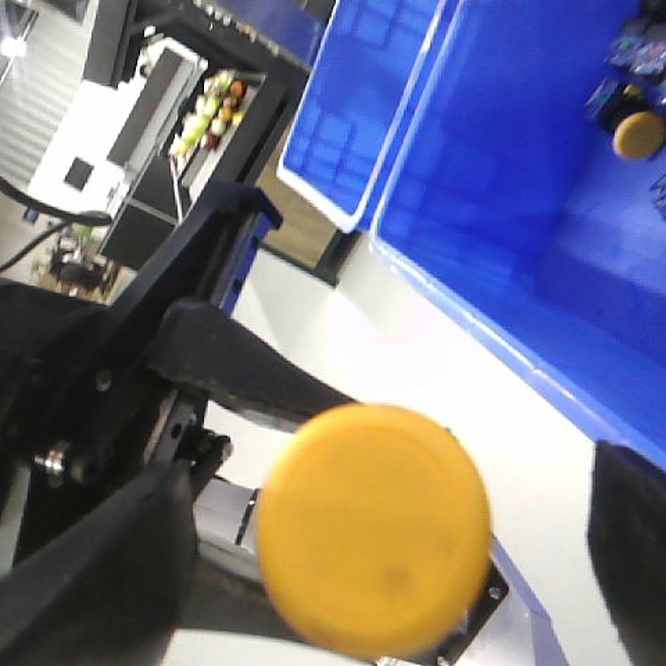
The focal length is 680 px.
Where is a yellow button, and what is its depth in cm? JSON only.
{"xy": [373, 516], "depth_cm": 10.5}
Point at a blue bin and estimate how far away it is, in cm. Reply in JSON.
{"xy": [512, 215], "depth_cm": 59.1}
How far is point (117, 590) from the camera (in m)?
0.09
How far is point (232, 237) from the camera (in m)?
0.20
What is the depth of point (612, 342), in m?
0.50
